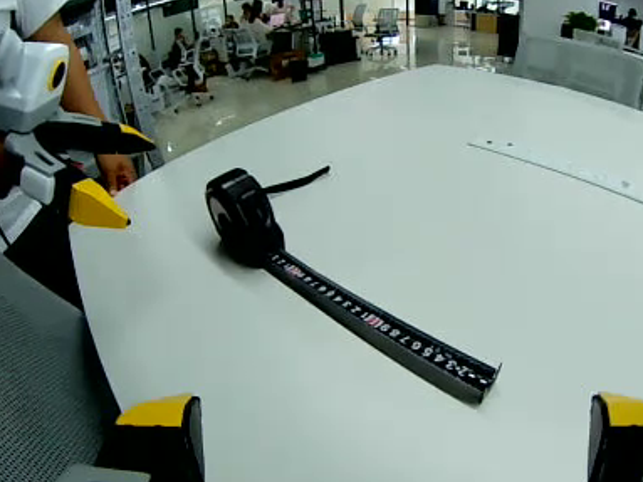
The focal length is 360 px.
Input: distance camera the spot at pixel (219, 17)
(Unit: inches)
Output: 206.8 in
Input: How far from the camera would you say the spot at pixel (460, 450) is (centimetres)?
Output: 18.2 cm
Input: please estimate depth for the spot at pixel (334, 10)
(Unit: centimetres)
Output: 521.1 cm
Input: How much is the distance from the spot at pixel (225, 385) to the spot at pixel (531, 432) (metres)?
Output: 0.222 m
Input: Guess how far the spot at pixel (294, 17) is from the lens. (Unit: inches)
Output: 188.1 in
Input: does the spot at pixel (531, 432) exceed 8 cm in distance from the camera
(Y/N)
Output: Y
